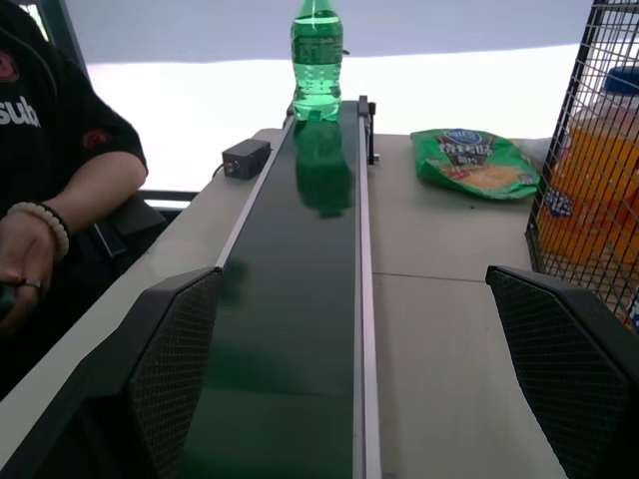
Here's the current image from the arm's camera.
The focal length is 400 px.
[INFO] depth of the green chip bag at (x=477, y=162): 19.4 in
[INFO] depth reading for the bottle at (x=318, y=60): 18.8 in
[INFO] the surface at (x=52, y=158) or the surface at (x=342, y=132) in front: the surface at (x=342, y=132)
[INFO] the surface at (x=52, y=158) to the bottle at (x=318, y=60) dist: 15.8 in
